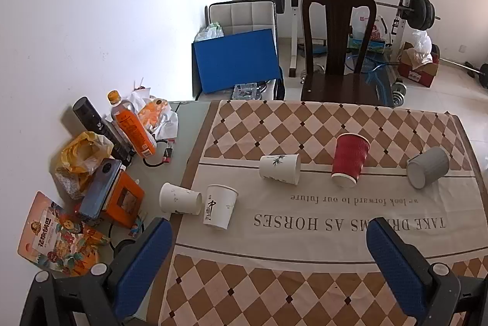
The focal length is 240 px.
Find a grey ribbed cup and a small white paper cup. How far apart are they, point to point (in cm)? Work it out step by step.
Grey ribbed cup: at (428, 166), depth ~ 48.2 cm
Small white paper cup: at (180, 199), depth ~ 50.5 cm
Difference in the image plane ~ 59.5 cm
Depth difference = 50.5 - 48.2 = 2.3 cm
Total distance = sqrt(difference in the image plane**2 + depth difference**2) = sqrt(59.5**2 + 2.3**2) = 59.5 cm
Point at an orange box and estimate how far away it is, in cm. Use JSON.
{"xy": [124, 199], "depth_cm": 49.6}
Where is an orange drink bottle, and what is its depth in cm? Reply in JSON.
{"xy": [131, 127], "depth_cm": 55.3}
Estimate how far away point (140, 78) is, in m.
0.748
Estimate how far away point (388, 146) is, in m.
0.622
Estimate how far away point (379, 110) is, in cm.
70.8
